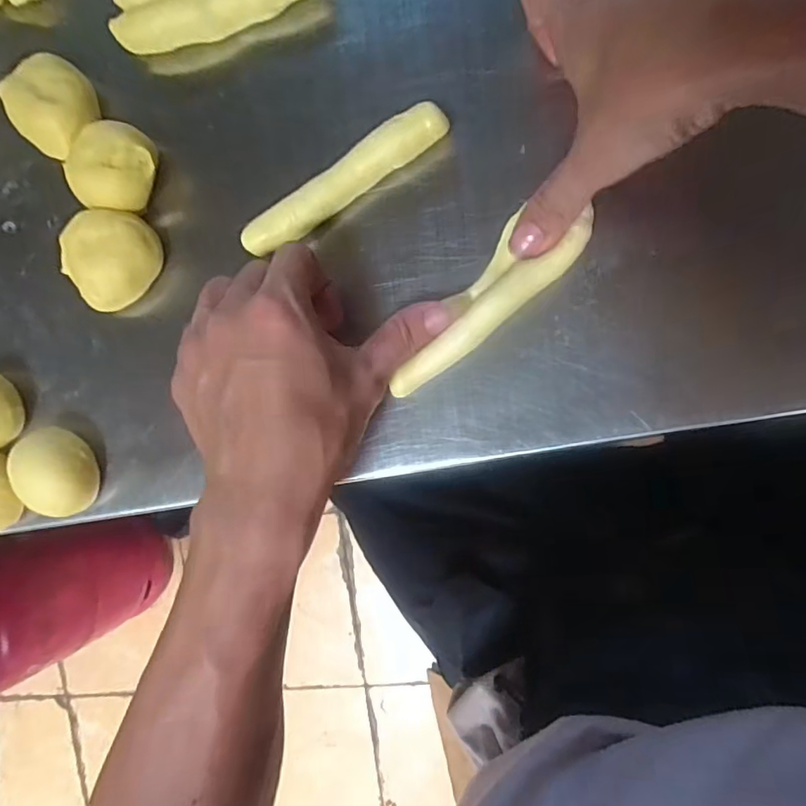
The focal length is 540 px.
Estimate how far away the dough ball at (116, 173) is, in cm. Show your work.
Edge pixels: (62, 167), (157, 167)
Actual size ≈ 4.9 cm
Apparent size = 157 - 62 = 95 px
Depth = focal length × actual size / apparent size = 540 × 4.9 / 95 = 27.9 cm
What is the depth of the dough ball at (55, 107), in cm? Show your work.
Edge pixels: (7, 74), (78, 135)
Actual size ≈ 4.9 cm
Apparent size = √((78 - 7)² + (135 - 74)²) = 94 px
Depth = focal length × actual size / apparent size = 540 × 4.9 / 94 = 28.1 cm
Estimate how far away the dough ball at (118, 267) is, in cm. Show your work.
Edge pixels: (60, 261), (164, 261)
Actual size ≈ 5.5 cm
Apparent size = 164 - 60 = 104 px
Depth = focal length × actual size / apparent size = 540 × 5.5 / 104 = 28.6 cm
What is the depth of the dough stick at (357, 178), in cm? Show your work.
Edge pixels: (246, 251), (442, 110)
Actual size ≈ 11.6 cm
Apparent size = √((442 - 246)² + (251 - 110)²) = 241 px
Depth = focal length × actual size / apparent size = 540 × 11.6 / 241 = 26.0 cm
